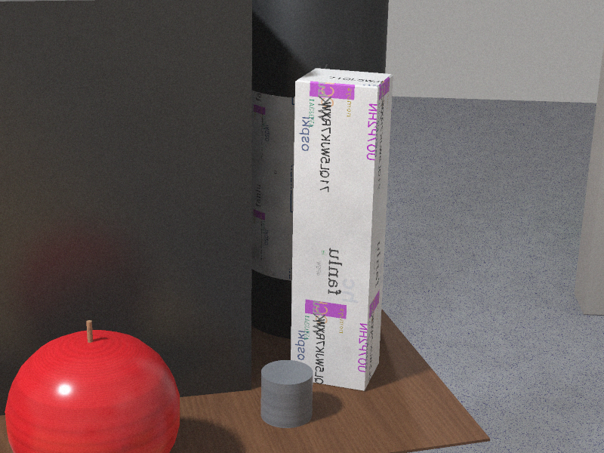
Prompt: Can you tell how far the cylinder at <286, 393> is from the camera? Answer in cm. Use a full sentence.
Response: The cylinder at <286, 393> appears at a camera distance of 54 cm.

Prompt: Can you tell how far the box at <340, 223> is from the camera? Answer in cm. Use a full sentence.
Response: The box at <340, 223> appears at a camera distance of 55 cm.

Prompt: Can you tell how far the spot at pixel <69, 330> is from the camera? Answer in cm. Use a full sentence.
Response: The spot at pixel <69, 330> appears at a camera distance of 54 cm.

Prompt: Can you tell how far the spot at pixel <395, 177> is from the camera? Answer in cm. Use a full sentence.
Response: The spot at pixel <395, 177> appears at a camera distance of 385 cm.

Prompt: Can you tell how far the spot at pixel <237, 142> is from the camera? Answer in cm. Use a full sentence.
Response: The spot at pixel <237, 142> appears at a camera distance of 53 cm.

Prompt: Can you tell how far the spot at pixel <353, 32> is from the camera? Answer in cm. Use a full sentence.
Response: The spot at pixel <353, 32> appears at a camera distance of 58 cm.

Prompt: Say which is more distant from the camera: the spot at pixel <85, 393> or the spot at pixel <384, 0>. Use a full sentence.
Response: As for the spot at pixel <85, 393> and the spot at pixel <384, 0>, the farther away is the spot at pixel <384, 0>.

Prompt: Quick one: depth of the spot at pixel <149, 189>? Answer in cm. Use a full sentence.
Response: The camera's distance to the spot at pixel <149, 189> comes out to 53 cm.

